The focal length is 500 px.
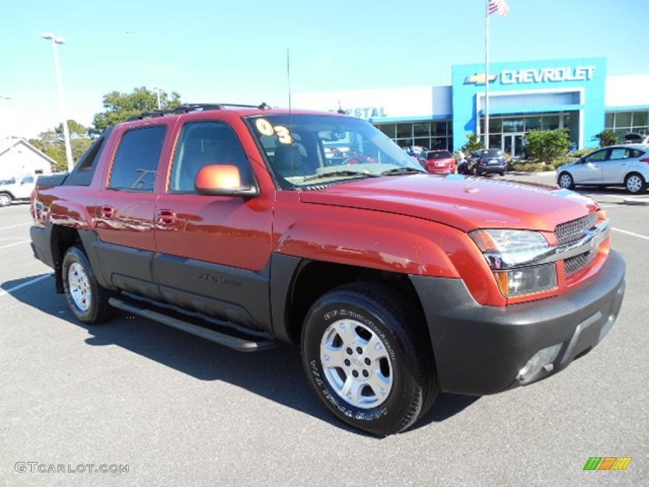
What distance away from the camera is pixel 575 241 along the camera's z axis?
8.84 ft

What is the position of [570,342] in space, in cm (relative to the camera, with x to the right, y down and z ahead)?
(124, 50, 250)

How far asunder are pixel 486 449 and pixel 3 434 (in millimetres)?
2911

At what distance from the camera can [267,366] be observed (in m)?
3.92

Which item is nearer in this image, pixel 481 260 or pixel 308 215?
pixel 481 260

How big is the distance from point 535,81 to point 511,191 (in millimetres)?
43237

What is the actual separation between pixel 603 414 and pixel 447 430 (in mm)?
942

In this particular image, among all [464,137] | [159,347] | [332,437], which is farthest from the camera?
[464,137]

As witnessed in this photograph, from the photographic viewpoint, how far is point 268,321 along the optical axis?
3.21m

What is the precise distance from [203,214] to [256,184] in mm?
524

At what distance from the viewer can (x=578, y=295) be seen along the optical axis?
103 inches

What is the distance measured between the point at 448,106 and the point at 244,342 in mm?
42991

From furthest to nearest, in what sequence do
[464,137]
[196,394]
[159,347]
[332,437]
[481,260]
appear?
[464,137] > [159,347] > [196,394] > [332,437] > [481,260]

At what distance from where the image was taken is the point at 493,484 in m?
2.40

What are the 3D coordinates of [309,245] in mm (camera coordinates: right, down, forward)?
(-86, 13, 2863)

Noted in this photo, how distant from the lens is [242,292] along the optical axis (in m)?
3.29

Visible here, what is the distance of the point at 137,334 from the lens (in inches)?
189

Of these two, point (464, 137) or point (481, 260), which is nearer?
point (481, 260)

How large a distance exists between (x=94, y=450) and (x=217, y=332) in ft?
3.34

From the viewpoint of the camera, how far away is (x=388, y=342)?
266cm

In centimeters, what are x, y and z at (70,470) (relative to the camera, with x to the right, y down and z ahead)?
(-139, 124, 272)

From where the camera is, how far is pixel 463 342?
7.92 ft

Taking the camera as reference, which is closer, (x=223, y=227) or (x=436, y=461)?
(x=436, y=461)
